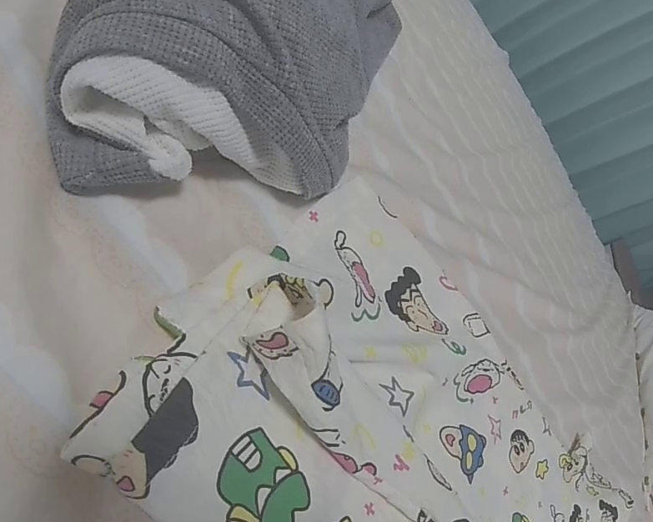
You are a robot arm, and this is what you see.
Between pixel [75, 87] and pixel [612, 144], the more distant from the lens is pixel [612, 144].
Pixel [612, 144] and pixel [64, 109] sit about 1571 mm from each other.
Pixel [277, 468] is at a depth of 177 mm.
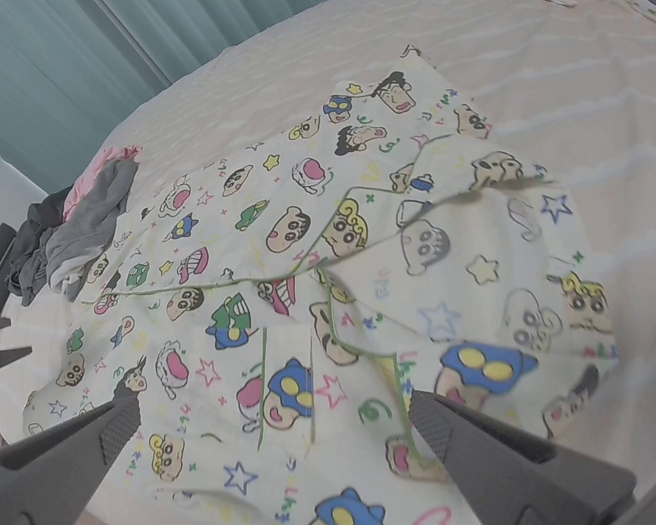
Between pixel [384, 513] and pixel [449, 148], the more distant from the lens is pixel [449, 148].
Pixel [156, 454] and pixel [135, 208] sit about 415 mm from each other.
Pixel [308, 16] is at a depth of 789 mm.
